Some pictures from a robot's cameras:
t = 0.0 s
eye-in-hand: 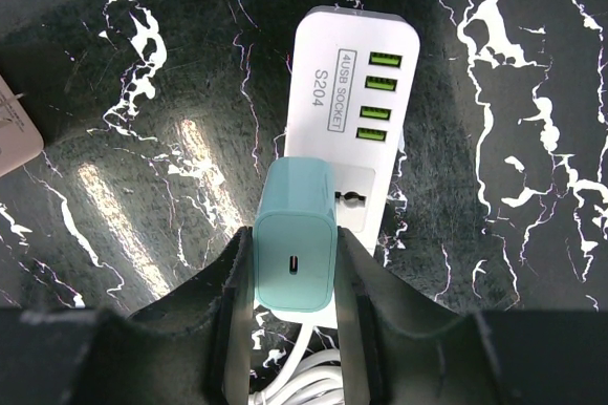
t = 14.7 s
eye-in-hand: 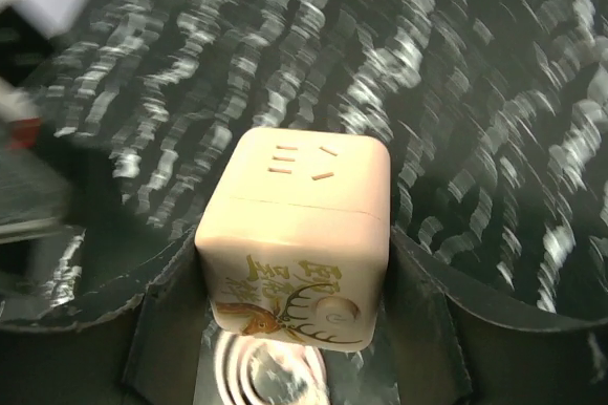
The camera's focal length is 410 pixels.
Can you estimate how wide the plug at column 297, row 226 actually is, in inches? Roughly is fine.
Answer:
2 in
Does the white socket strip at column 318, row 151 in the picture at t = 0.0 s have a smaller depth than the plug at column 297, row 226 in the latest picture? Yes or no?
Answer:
no
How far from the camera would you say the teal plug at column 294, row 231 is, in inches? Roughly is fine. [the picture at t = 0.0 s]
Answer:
5 in
